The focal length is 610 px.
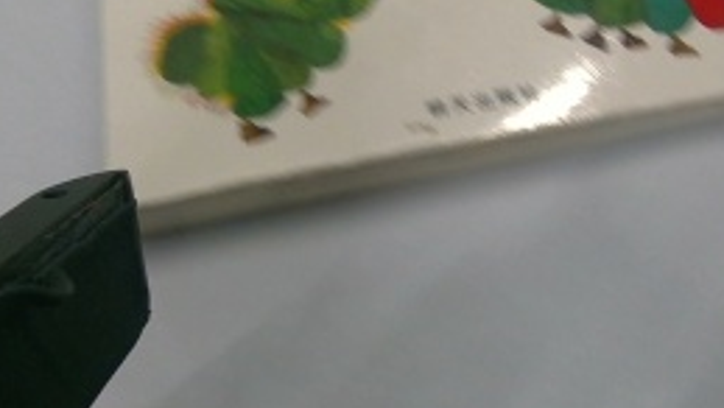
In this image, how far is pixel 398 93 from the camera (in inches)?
5.37

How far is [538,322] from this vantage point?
0.426ft

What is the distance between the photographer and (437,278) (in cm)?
13.5

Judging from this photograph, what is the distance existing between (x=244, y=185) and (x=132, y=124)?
29mm

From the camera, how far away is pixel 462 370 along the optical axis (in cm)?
12.7

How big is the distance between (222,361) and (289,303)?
1.8 cm

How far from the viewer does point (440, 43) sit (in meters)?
0.142

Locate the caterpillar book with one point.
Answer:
(429, 18)

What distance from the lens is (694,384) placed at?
0.122 metres

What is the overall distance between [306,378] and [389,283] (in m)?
0.027

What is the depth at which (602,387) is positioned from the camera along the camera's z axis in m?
0.124

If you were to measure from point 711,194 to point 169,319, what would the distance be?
12.8cm

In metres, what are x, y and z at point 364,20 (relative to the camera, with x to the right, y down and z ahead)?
(0.001, -0.044, 0.145)

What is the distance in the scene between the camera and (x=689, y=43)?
0.140 metres

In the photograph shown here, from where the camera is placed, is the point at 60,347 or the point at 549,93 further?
the point at 549,93

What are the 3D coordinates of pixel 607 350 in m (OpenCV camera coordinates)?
(0.053, 0.031, 0.126)

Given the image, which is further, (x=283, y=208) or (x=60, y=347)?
(x=283, y=208)

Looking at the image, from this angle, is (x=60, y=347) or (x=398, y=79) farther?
(x=398, y=79)
